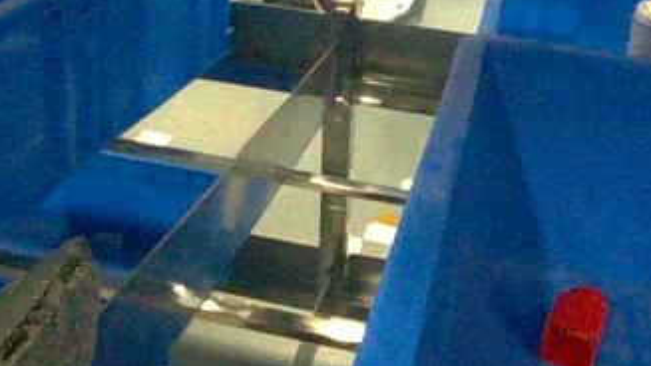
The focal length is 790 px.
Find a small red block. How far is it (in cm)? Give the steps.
Location: (578, 317)
Opposite edges: (548, 319), (601, 335)
Span in pixels = √((601 - 548)² + (335 - 319)²) = 55 px
Real span ≈ 3.3 cm
Distance = focal length · real span / span in pixels = 790 · 3.3 / 55 = 47.4 cm
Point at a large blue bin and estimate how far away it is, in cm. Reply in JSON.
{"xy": [556, 4], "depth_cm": 93.8}
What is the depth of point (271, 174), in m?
0.747
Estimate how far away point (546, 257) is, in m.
0.579
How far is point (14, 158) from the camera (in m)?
0.569
